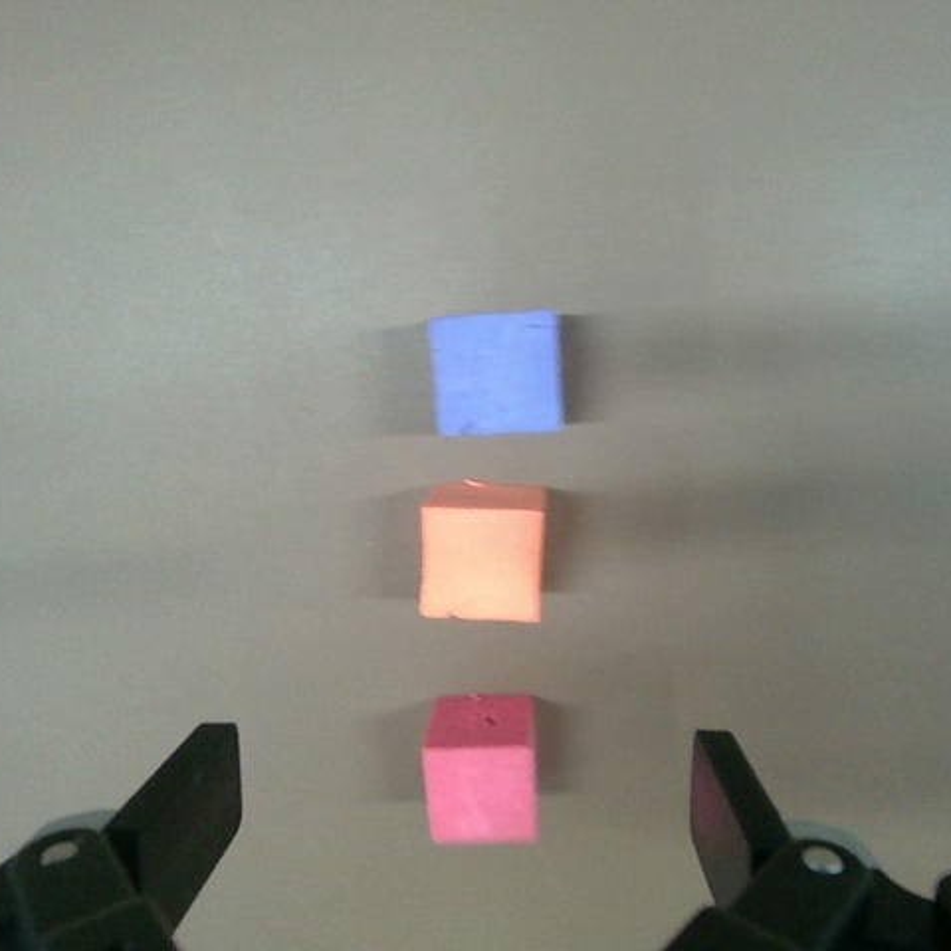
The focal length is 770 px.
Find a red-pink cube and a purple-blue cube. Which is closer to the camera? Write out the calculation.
Red-pink cube: pixel (480, 741), depth ≈ 42.7 cm
Purple-blue cube: pixel (498, 361), depth ≈ 37.6 cm
Depths: 37.6 < 42.7
Closer to the camera: purple-blue cube
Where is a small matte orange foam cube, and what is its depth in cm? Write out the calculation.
Position in the image: (480, 526)
Endpoints: (423, 548), (541, 553)
Apparent size = √((541 − 423)² + (553 − 548)²) = 118 px
Actual size ≈ 6.2 cm
Depth = focal length × actual size / apparent size = 770 × 6.2 / 118 = 40.5 cm
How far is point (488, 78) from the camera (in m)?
0.402
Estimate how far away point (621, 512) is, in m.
0.451
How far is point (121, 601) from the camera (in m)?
0.468
